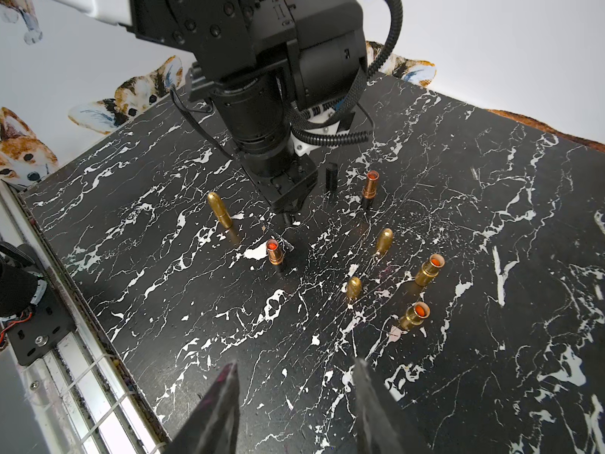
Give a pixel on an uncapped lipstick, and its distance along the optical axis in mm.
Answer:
[274,251], 322 mm

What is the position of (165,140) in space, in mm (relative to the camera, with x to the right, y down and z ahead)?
(-291, -171, 534)

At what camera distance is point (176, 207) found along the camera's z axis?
44.5 centimetres

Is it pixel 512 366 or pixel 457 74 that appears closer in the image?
pixel 512 366

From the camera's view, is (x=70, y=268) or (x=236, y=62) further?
(x=70, y=268)

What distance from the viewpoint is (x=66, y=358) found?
33.4 centimetres

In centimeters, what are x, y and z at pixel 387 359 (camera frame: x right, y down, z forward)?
(10.1, 14.9, 30.5)

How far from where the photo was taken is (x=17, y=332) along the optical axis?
0.345 metres

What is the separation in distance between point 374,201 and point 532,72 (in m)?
0.340

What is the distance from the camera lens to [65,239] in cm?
43.0

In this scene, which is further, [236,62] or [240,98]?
[240,98]

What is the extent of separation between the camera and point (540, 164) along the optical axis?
42.4cm

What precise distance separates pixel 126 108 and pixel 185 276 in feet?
1.623

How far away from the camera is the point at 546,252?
13.88 inches

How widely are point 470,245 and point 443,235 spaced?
1.41 inches

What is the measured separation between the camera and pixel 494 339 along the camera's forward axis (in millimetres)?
307

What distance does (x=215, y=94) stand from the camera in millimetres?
181

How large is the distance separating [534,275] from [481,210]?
103 mm
